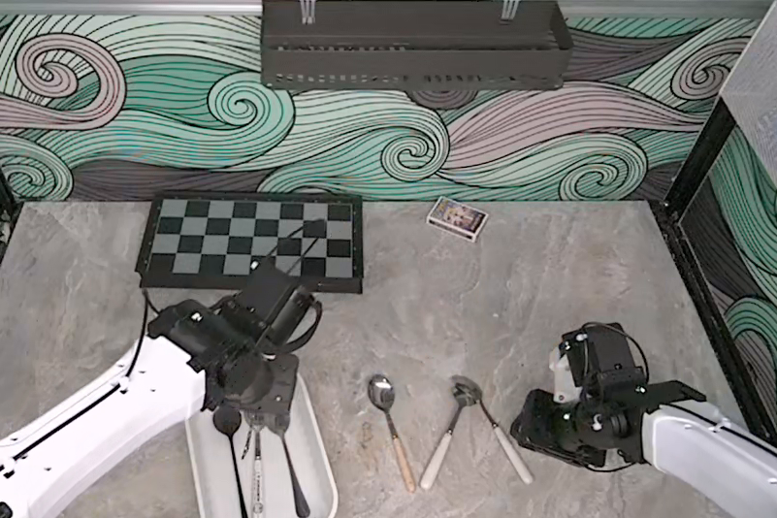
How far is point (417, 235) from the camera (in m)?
1.209
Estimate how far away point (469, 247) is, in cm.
117.9
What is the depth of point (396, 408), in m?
0.986
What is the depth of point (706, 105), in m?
1.126
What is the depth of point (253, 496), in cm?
89.4
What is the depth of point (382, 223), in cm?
122.7
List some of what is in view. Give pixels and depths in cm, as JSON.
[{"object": "small card box", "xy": [466, 221], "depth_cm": 119.9}]
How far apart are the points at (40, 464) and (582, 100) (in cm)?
97.4
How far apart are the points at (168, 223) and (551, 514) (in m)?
0.715
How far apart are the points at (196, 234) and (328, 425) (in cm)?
38.1
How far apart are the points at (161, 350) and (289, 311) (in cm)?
14.3
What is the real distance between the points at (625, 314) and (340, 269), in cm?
44.9
